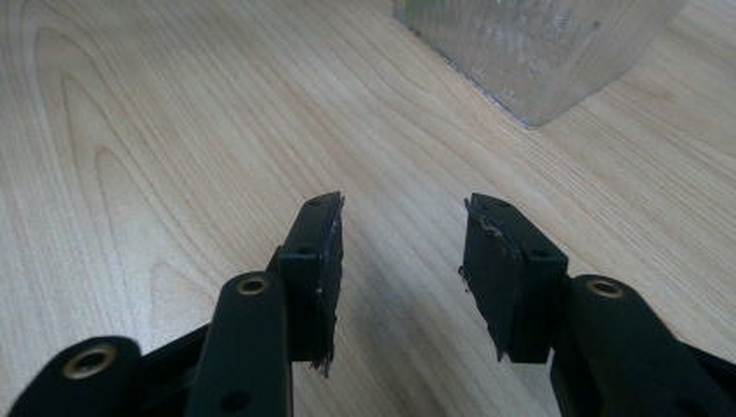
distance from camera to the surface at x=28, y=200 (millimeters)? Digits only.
137

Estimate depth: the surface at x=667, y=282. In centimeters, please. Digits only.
13.1

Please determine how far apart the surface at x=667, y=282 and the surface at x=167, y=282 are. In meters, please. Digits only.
0.171

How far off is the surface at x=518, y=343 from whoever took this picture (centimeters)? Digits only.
7.3

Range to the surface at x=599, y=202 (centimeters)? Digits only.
14.6

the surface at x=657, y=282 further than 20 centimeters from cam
No

